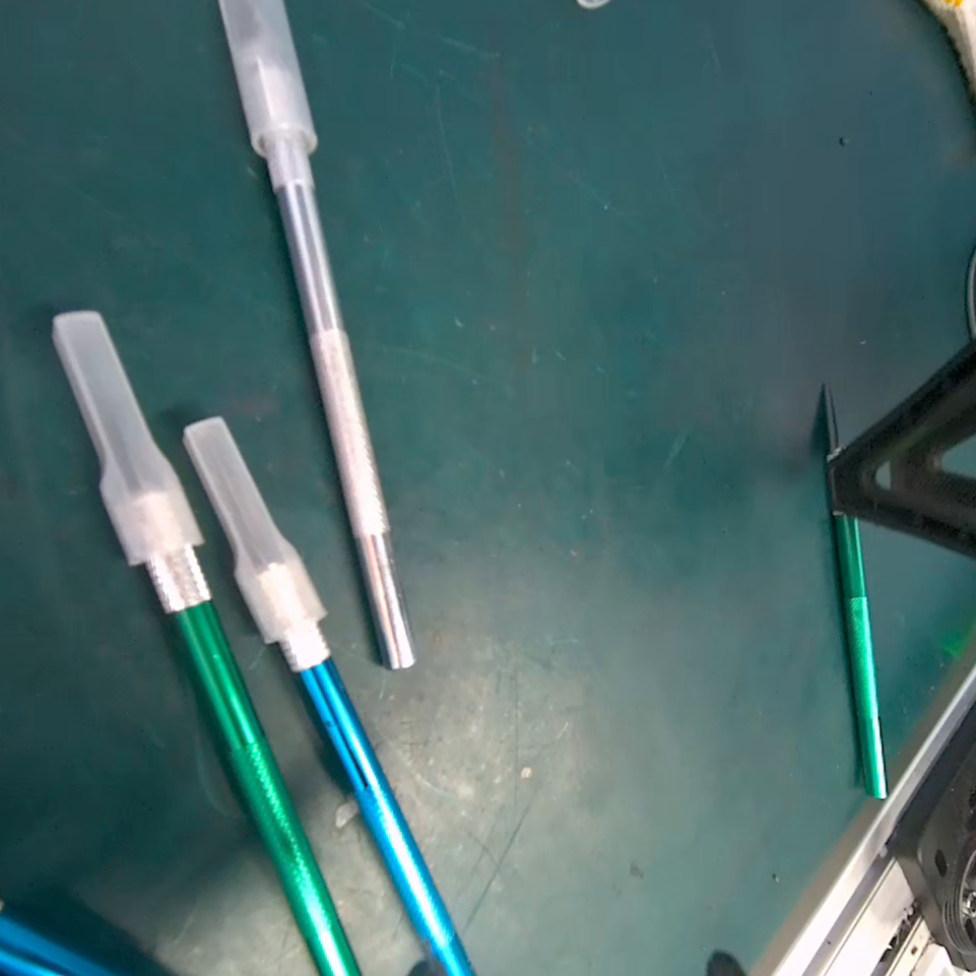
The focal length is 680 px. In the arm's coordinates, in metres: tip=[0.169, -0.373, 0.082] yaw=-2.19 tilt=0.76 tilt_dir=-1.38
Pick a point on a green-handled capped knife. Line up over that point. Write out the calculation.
Green-handled capped knife: at (244, 757)
Going straight down, the gripper lands at: (416, 830)
Offset right in the image ≈ -0.034 m
Offset up in the image ≈ 0.019 m
Image right, in the arm's axes = (cos(yaw), sin(yaw)) = (cos(-2.19), sin(-2.19)) = (-0.580, -0.814)
Image up, in the arm's axes = (-sin(yaw), cos(yaw)) = (0.814, -0.580)
Move = offset right * image right + offset up * image up = -0.034 * (-0.580, -0.814) + 0.019 * (0.814, -0.580) = (0.035, 0.017) m
Target = tip + move = (0.169, -0.373) + (0.035, 0.017) = (0.204, -0.356) m
Distance to move = sqrt(0.035^2 + 0.017^2) = 0.039 m
Already lined up (within 0.02 m)? 0.039 >= 0.02, so no
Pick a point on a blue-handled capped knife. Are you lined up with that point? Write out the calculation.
Blue-handled capped knife: at (381, 828)
Going straight down, the gripper lands at: (416, 830)
Offset right in the image ≈ -0.008 m
Offset up in the image ≈ 0.002 m
Image right, in the arm's axes = (cos(yaw), sin(yaw)) = (cos(-2.19), sin(-2.19)) = (-0.580, -0.814)
Image up, in the arm's axes = (-sin(yaw), cos(yaw)) = (0.814, -0.580)
Move = offset right * image right + offset up * image up = -0.008 * (-0.580, -0.814) + 0.002 * (0.814, -0.580) = (0.006, 0.005) m
Target = tip + move = (0.169, -0.373) + (0.006, 0.005) = (0.175, -0.368) m
Distance to move = sqrt(0.006^2 + 0.005^2) = 0.008 m
Lined up (within 0.02 m)? 0.008 < 0.02, so yes
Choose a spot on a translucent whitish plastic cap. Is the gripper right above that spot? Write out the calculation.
Translucent whitish plastic cap: at (127, 452)
Going straight down, the gripper lands at: (416, 830)
Offset right in the image ≈ -0.055 m
Offset up in the image ≈ 0.072 m
Image right, in the arm's axes = (cos(yaw), sin(yaw)) = (cos(-2.19), sin(-2.19)) = (-0.580, -0.814)
Image up, in the arm's axes = (-sin(yaw), cos(yaw)) = (0.814, -0.580)
Move = offset right * image right + offset up * image up = -0.055 * (-0.580, -0.814) + 0.072 * (0.814, -0.580) = (0.091, 0.003) m
Target = tip + move = (0.169, -0.373) + (0.091, 0.003) = (0.260, -0.370) m
Distance to move = sqrt(0.091^2 + 0.003^2) = 0.091 m
Lined up (within 0.02 m)? 0.091 >= 0.02, so no
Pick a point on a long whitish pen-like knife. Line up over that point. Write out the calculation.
Long whitish pen-like knife: at (315, 289)
Going straight down, the gripper lands at: (416, 830)
Offset right in the image ≈ -0.024 m
Offset up in the image ≈ 0.106 m
Image right, in the arm's axes = (cos(yaw), sin(yaw)) = (cos(-2.19), sin(-2.19)) = (-0.580, -0.814)
Image up, in the arm's axes = (-sin(yaw), cos(yaw)) = (0.814, -0.580)
Move = offset right * image right + offset up * image up = -0.024 * (-0.580, -0.814) + 0.106 * (0.814, -0.580) = (0.100, -0.042) m
Target = tip + move = (0.169, -0.373) + (0.100, -0.042) = (0.269, -0.415) m
Distance to move = sqrt(0.100^2 + (-0.042)^2) = 0.108 m
Already lined up (within 0.02 m)? 0.108 >= 0.02, so no
